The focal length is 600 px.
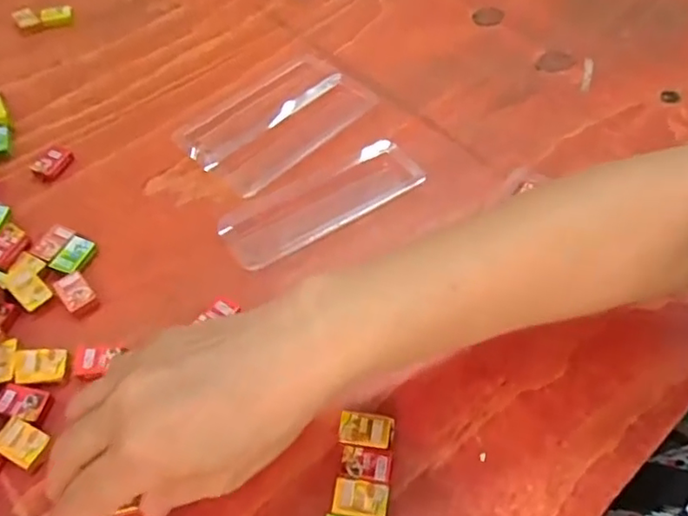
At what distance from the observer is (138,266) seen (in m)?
0.367

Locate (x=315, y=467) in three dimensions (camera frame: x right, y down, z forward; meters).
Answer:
(-0.014, 0.104, 0.298)

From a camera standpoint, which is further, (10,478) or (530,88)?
(530,88)

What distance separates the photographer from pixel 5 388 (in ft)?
1.034

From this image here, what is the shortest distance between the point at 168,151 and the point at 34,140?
99 millimetres

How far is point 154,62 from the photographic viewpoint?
0.487m

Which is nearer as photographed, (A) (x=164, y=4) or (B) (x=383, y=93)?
(B) (x=383, y=93)

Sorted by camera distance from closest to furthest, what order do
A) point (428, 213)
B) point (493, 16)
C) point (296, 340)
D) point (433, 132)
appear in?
1. point (296, 340)
2. point (428, 213)
3. point (433, 132)
4. point (493, 16)

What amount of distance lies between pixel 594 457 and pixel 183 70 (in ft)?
1.307

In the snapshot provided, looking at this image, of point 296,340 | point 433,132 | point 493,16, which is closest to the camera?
point 296,340

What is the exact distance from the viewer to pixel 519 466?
0.989 feet

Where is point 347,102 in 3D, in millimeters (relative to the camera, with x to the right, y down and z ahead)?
(3, -117, 453)

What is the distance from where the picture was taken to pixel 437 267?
0.263 m

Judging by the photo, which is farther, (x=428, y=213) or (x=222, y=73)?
(x=222, y=73)

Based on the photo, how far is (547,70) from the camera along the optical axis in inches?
19.10

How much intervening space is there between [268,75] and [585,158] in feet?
0.812

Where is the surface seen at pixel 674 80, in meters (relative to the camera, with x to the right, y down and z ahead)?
(0.262, -0.141, 0.476)

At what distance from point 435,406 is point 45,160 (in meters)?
0.307

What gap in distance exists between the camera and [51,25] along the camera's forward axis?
50.8 centimetres

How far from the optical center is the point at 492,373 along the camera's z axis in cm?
33.0

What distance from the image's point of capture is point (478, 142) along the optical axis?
1.426 feet

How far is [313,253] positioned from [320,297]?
0.411 ft

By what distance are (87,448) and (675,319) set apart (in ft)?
1.052
